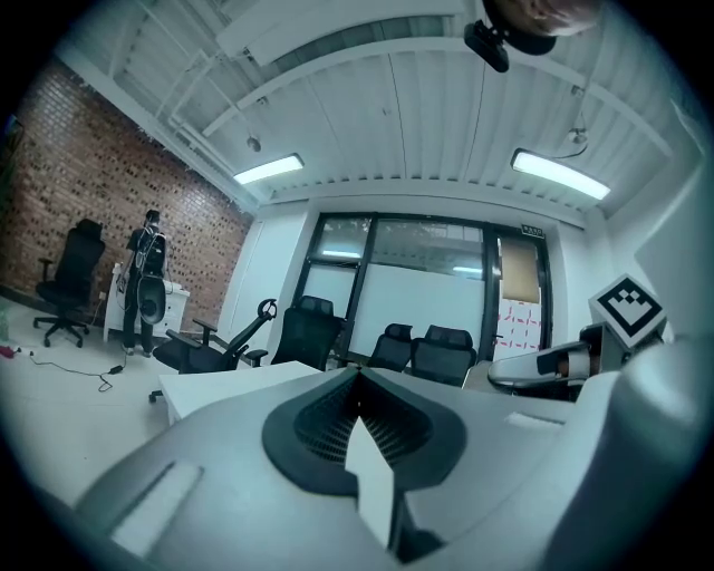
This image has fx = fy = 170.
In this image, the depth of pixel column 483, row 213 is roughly 6 ft.
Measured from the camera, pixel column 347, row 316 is 7 ft away.
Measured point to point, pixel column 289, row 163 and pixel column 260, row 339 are 7 ft apart.
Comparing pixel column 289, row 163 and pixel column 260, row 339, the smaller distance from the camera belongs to pixel column 289, row 163.
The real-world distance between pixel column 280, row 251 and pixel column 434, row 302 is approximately 7 ft.
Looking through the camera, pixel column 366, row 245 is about 7 ft away.
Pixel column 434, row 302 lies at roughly 6 ft from the camera.
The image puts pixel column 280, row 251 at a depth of 8 ft.
